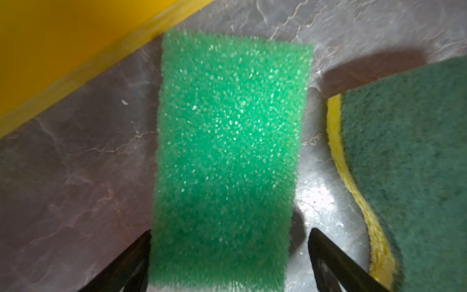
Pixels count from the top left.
To line the wavy scourer at (404,164) up horizontally with the green sponge at (227,151) in the image, which way should it slide, right or left?
left
If we keep only the pixel columns to the right of the green sponge at (227,151)'s center, is the wavy scourer at (404,164)'s center kept?
yes
